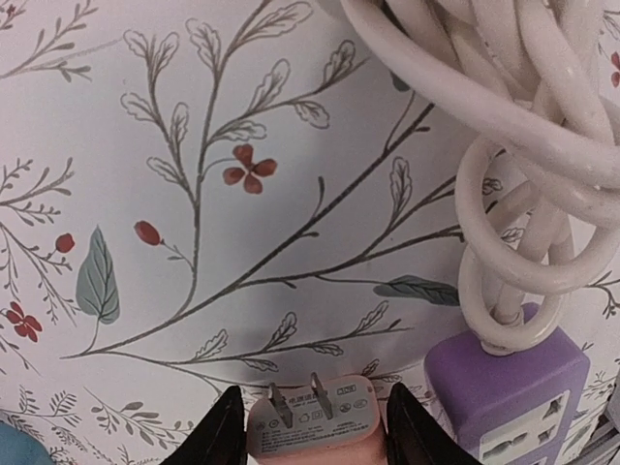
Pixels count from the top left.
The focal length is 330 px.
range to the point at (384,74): 7.1 cm
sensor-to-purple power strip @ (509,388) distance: 7.2 cm
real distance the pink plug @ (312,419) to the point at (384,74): 9.6 cm
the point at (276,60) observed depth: 6.9 cm
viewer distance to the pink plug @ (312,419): 8.7 cm
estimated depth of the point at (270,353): 9.6 cm
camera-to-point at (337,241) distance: 8.5 cm
